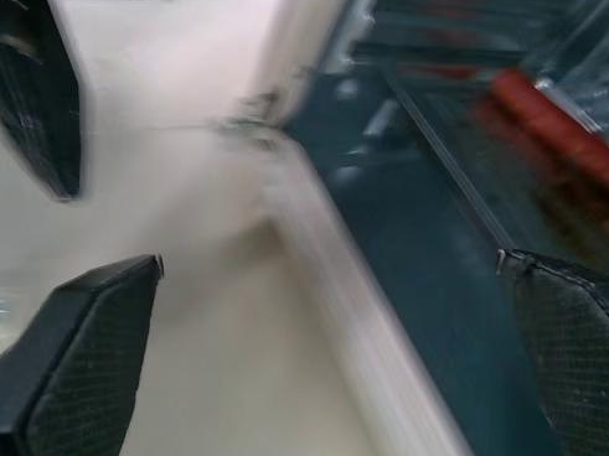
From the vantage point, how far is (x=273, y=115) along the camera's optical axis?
0.220 meters

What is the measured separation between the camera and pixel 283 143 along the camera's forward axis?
22.1 centimetres

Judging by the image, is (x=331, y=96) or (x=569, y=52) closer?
(x=331, y=96)

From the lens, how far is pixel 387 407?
0.177 meters

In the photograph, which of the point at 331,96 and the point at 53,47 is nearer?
the point at 53,47

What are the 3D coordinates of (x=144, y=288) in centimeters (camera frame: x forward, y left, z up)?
(9.1, 3.0, -1.1)

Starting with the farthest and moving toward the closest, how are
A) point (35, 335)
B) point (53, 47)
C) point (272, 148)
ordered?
point (272, 148)
point (53, 47)
point (35, 335)

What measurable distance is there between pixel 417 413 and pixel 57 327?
0.454ft

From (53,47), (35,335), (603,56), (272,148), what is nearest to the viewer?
(35,335)

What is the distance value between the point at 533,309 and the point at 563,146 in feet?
0.745

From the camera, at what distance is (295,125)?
228 mm

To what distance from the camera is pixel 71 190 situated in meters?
0.157

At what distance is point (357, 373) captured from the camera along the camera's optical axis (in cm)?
18.4

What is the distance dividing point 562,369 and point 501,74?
25.9cm

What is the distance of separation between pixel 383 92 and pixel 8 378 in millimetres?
218

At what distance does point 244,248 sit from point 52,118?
0.110 metres

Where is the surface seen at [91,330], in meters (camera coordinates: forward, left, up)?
(0.070, 0.031, -0.015)

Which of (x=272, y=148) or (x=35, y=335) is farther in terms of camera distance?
(x=272, y=148)

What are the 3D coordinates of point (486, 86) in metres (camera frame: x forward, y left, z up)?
(0.293, -0.110, 0.086)

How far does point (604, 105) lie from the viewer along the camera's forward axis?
1.018 feet

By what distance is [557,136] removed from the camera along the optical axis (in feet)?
0.924

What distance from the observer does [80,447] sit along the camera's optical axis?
0.067 m
